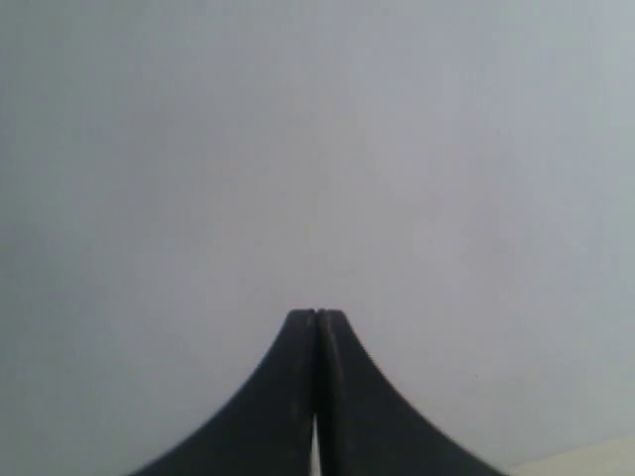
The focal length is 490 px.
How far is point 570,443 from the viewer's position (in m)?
0.785

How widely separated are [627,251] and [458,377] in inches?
12.21

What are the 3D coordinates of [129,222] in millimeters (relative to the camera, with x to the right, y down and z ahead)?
(-230, 8, 606)

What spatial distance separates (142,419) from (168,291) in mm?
185

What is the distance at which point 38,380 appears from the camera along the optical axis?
63.0 cm

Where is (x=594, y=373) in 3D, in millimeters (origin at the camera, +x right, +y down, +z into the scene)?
(433, 244, 766)

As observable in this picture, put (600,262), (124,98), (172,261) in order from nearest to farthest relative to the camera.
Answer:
(124,98) → (172,261) → (600,262)

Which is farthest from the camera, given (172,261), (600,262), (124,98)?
(600,262)

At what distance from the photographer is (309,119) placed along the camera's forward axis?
0.612 metres

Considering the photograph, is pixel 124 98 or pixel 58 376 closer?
pixel 124 98

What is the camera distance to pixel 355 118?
0.621 meters

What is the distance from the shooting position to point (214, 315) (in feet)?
2.135

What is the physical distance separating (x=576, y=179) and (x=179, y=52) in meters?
0.554

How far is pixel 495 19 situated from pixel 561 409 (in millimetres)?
590

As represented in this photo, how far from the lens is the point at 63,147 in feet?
1.879

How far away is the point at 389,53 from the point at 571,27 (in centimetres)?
24.2

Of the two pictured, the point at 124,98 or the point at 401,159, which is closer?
the point at 124,98

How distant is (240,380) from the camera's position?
2.211 ft

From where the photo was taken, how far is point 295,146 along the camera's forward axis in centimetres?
61.7

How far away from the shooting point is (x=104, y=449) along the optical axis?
0.664m

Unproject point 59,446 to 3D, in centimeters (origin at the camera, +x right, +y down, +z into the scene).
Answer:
(-33.9, 30.5, 65.2)

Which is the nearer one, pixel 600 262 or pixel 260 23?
pixel 260 23

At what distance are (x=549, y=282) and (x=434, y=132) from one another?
289mm
